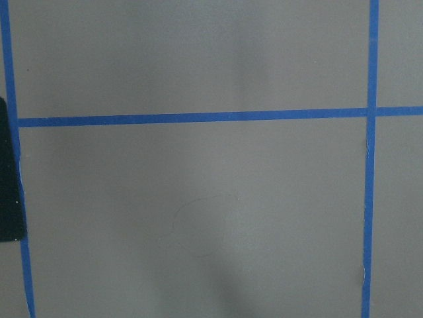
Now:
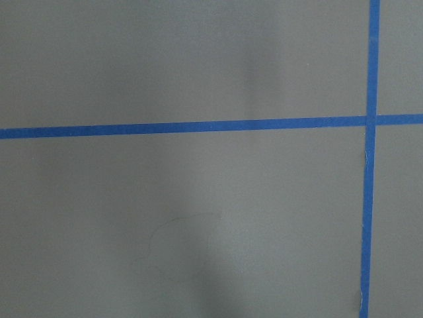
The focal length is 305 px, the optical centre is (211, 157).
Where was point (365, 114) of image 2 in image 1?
[366, 106]
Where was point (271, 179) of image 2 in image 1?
[282, 164]
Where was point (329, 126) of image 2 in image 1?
[334, 117]
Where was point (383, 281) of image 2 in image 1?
[383, 258]
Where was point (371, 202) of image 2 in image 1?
[372, 185]
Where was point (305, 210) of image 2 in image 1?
[313, 192]
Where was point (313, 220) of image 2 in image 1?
[320, 201]
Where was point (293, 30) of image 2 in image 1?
[302, 32]
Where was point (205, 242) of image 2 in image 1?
[223, 220]
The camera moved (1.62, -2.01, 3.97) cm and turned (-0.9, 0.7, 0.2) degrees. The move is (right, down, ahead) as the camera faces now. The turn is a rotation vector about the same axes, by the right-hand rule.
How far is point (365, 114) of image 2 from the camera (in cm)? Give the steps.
Match in image 1: (366, 106)
Lens distortion: small
Without the rotation = (366, 106) rotated by (0.9, -0.7, -0.2) degrees = (362, 101)
Disparity in y = 101 − 114 = -13 px
Pixels from centre = 101 − 157 = -56 px
Depth = (focal length × move down − pixels from centre × move ahead) / disparity = (305 × (-2.01) − (-56) × 3.97) / (-13) = (-613.05 − (-222.32)) / (-13) = -390.73 / (-13) = 30.1 cm
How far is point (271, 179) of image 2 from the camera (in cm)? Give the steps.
Match in image 1: (282, 164)
Lens distortion: small
Without the rotation = (282, 164) rotated by (0.9, -0.7, -0.2) degrees = (278, 159)
Disparity in y = 159 − 179 = -20 px
Pixels from centre = 159 − 157 = 2 px
Depth = (focal length × move down − pixels from centre × move ahead) / disparity = (305 × (-2.01) − 2 × 3.97) / (-20) = (-613.05 − 7.94) / (-20) = -620.99 / (-20) = 31.0 cm
